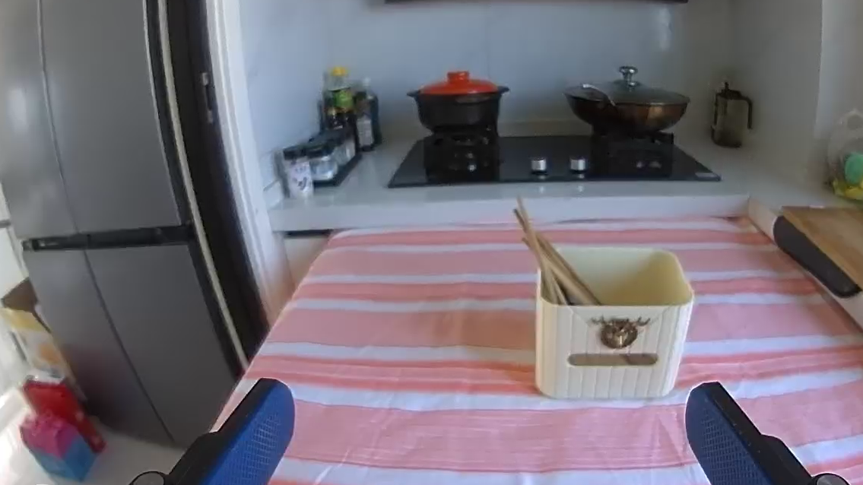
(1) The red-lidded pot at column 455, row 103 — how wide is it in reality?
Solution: 7.9 inches.
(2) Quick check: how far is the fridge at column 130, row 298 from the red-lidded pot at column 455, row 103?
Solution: 38.6 inches.
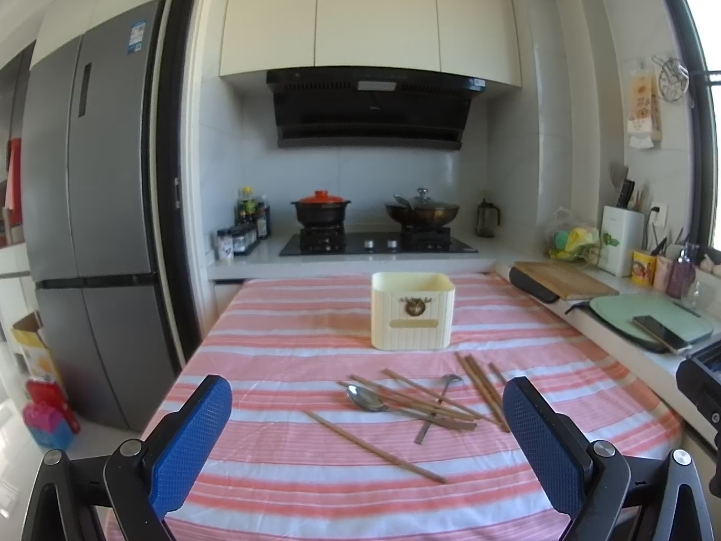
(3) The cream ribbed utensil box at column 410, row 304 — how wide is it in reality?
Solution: 6.2 inches.
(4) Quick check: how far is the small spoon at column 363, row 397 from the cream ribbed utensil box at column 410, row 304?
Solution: 8.1 inches.
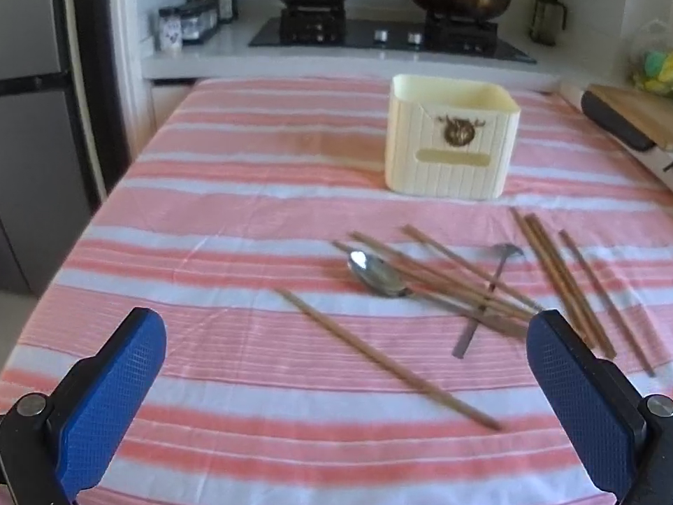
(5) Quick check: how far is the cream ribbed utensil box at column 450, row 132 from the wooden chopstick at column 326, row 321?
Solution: 10.7 inches.
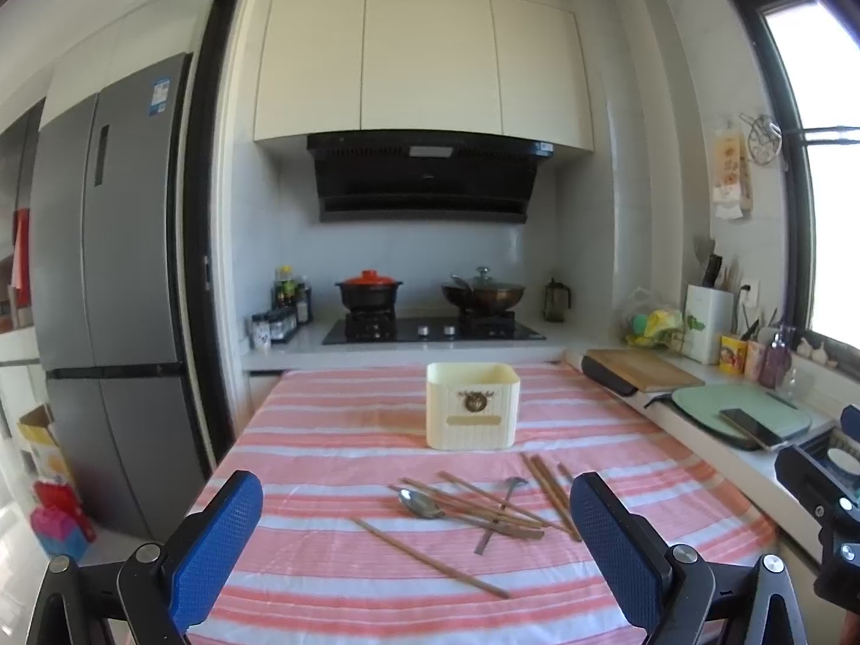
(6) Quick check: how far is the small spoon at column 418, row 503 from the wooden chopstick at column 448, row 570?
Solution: 4.7 inches.
